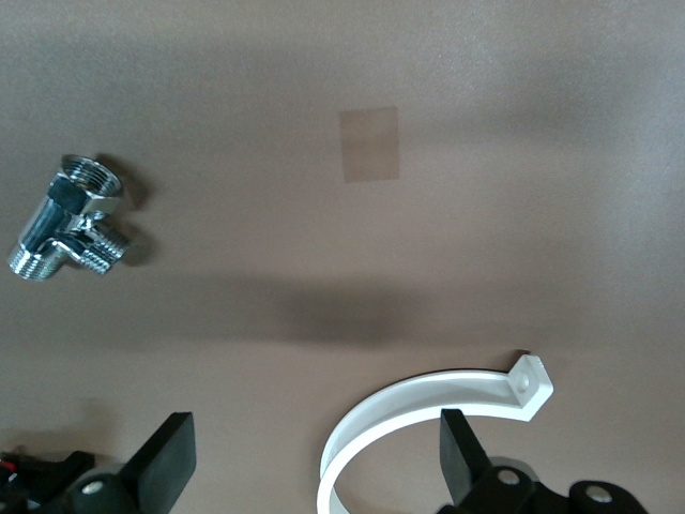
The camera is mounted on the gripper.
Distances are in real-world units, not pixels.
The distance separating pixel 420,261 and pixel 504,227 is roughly 4.1 centimetres.
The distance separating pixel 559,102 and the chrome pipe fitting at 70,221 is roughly 20.4 centimetres.
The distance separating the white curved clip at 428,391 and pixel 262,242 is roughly 11.5 centimetres.
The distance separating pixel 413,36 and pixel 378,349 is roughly 14.5 centimetres.
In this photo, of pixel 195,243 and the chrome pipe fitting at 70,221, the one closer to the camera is the chrome pipe fitting at 70,221.
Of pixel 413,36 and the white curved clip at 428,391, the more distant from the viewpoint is the white curved clip at 428,391.
